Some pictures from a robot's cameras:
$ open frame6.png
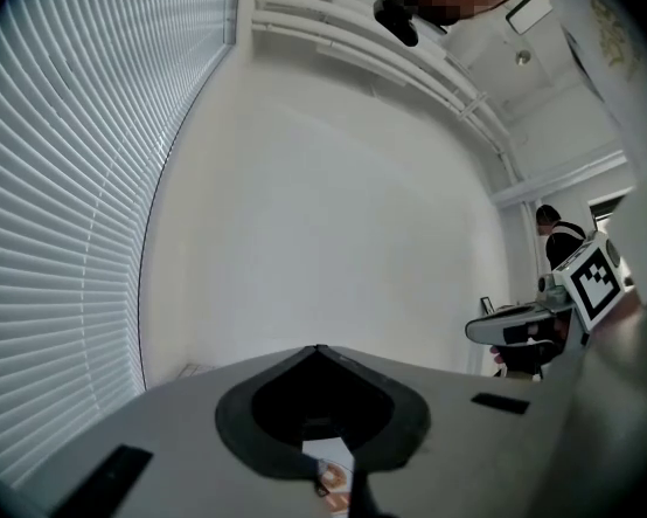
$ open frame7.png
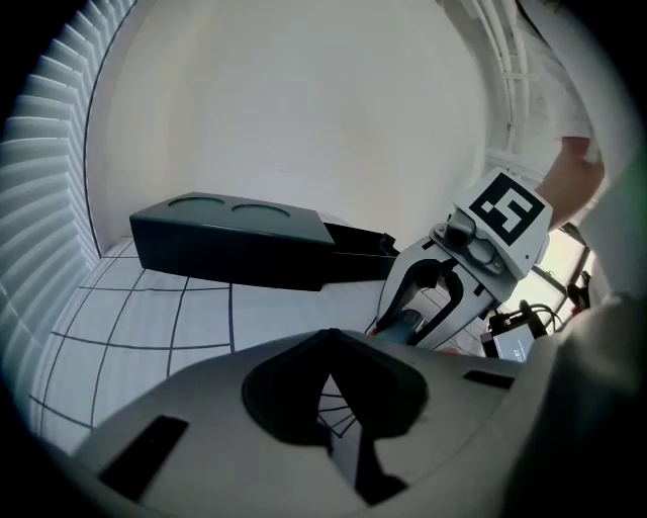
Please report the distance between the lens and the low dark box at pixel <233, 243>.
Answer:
5 inches
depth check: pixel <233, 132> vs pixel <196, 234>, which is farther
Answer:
pixel <233, 132>
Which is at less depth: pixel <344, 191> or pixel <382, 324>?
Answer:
pixel <382, 324>
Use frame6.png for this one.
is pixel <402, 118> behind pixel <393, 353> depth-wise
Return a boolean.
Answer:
true
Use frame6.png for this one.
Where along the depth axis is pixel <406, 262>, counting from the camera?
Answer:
37 inches
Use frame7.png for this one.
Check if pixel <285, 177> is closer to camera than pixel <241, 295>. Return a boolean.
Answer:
false
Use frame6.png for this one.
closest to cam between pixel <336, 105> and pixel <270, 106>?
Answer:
pixel <270, 106>
